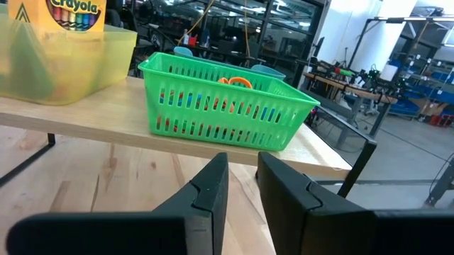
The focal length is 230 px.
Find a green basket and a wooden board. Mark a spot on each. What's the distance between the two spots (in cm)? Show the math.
Green basket: at (203, 110), depth: about 19.2 cm
Wooden board: at (106, 117), depth: about 21.5 cm
Gap in the image plane: about 9.3 cm
Depth gap = 21.5 - 19.2 = 2.3 cm
Total distance = sqrt(gap in the image plane^2 + depth gap^2) = sqrt(9.3^2 + 2.3^2) = 9.6 cm
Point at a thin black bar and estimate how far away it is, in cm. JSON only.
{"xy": [21, 167], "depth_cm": 33.0}
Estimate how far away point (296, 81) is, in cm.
501.5
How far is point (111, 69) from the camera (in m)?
0.29
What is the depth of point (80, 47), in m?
0.22
